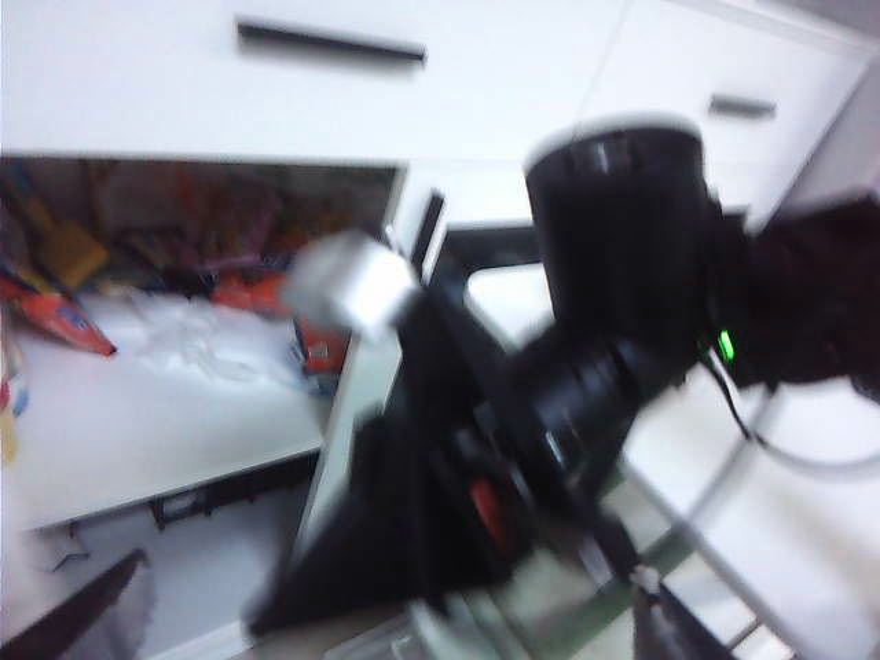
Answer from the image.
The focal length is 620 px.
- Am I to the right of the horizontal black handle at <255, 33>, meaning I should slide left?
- Yep.
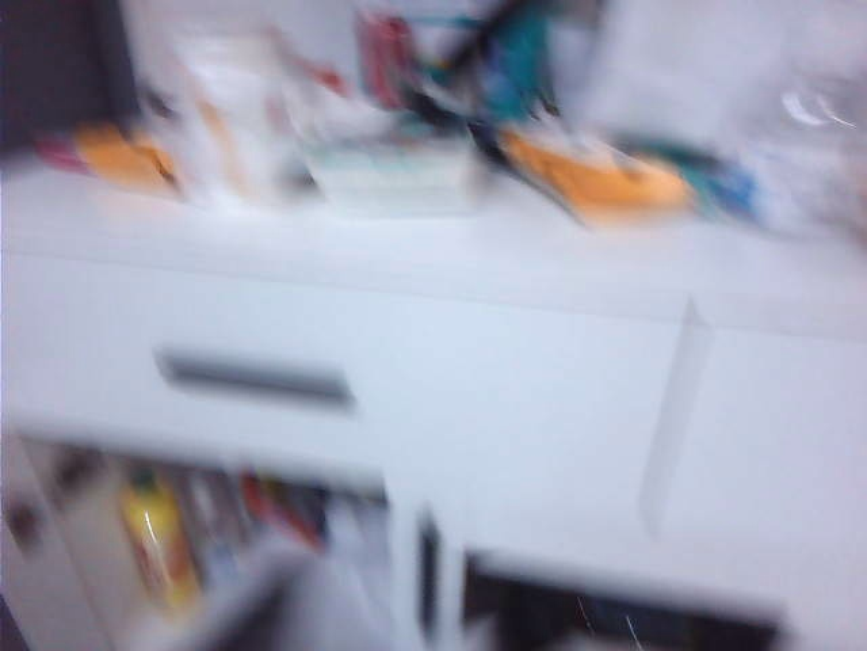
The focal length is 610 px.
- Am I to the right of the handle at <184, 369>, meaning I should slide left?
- Yep.
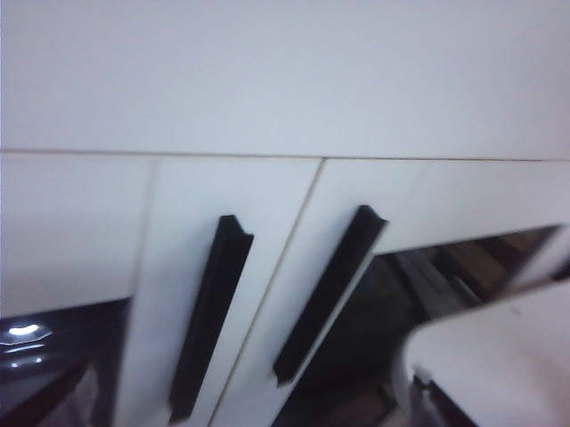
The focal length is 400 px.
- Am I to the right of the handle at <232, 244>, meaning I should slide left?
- Yep.
